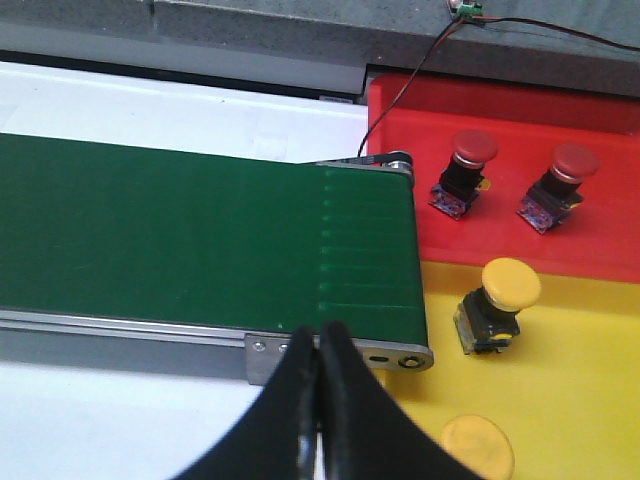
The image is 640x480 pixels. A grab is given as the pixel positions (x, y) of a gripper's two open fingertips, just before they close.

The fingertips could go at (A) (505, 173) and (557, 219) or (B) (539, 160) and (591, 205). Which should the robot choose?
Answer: B

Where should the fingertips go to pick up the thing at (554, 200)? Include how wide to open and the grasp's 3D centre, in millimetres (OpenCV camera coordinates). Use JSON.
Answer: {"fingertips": [[527, 168], [595, 200]], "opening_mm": 59, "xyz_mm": [208, -38, 424]}

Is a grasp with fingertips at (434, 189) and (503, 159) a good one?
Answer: Yes

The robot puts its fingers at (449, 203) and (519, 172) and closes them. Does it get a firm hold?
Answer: No

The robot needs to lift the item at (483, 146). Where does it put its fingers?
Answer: [[432, 158], [498, 181]]

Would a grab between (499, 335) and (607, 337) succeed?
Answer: No

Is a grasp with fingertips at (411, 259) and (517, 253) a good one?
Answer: No

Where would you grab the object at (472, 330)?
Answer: [[458, 281], [537, 330]]

